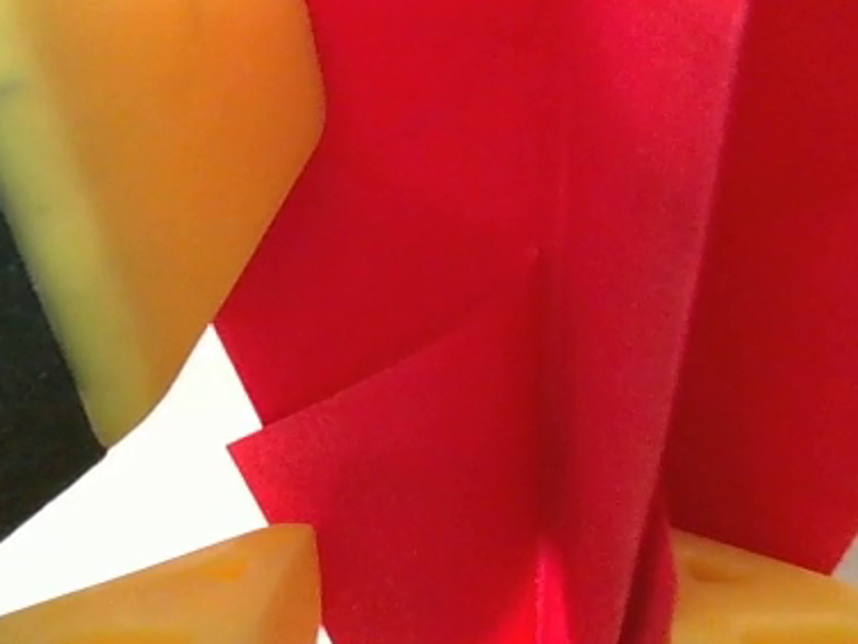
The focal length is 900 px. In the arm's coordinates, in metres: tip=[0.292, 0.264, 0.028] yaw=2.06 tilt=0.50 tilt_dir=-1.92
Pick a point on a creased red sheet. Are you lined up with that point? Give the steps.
Creased red sheet: at (747, 178)
Where the gripper would land: (508, 515)
Gap right in the image ~ 0.027 m
Gap up in the image ~ 0.040 m
Image right, in the arm's axes = (cos(yaw), sin(yaw)) = (cos(2.06), sin(2.06)) = (-0.470, 0.883)
Image up, in the arm's axes = (-sin(yaw), cos(yaw)) = (-0.883, -0.470)
Move = gap right * image right + gap up * image up = 0.027 * (-0.470, 0.883) + 0.040 * (-0.883, -0.470) = (-0.048, 0.005) m
New position = tip + move = (0.292, 0.264) + (-0.048, 0.005) = (0.244, 0.269) m
Length of the move = sqrt((-0.048)**2 + 0.005**2) = 0.048 m
Lined up (within 0.02 m)? 0.048 >= 0.02, so no
